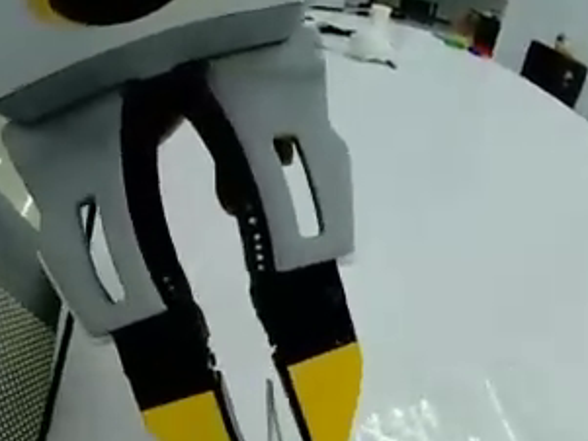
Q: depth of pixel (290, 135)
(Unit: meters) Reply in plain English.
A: The estimated depth of pixel (290, 135) from the camera is 0.099 m.
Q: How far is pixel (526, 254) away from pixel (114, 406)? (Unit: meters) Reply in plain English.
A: Pixel (526, 254) and pixel (114, 406) are 0.348 m apart.
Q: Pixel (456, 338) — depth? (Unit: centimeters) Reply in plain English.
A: Measured from the camera, pixel (456, 338) is 24.2 cm away.
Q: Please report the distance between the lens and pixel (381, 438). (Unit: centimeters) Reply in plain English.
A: Along the camera's viewing axis, pixel (381, 438) is 18.2 cm out.
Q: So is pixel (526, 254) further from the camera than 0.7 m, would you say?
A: nope
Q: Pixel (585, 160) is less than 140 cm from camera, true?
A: yep
